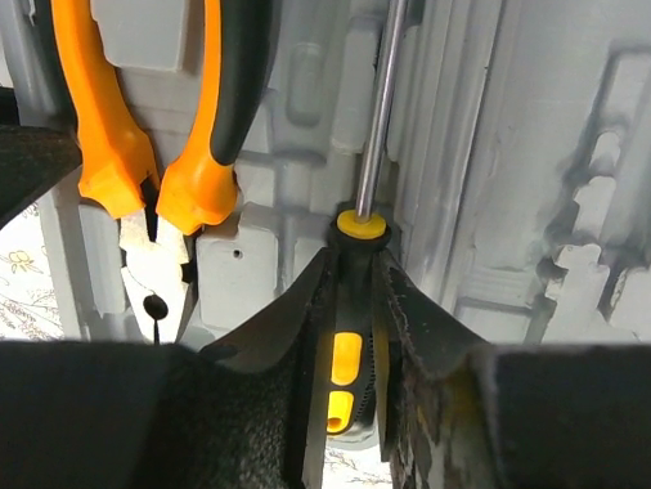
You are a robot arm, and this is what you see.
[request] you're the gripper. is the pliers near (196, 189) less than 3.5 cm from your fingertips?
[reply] no
